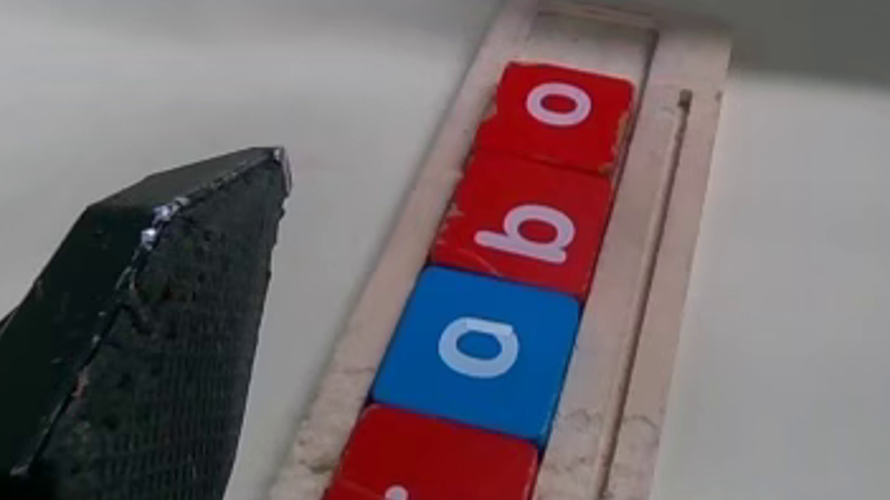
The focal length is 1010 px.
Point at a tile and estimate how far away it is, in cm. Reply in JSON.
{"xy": [477, 356], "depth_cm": 18.2}
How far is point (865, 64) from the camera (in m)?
0.27
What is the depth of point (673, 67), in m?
0.26
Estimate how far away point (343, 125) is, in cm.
23.8
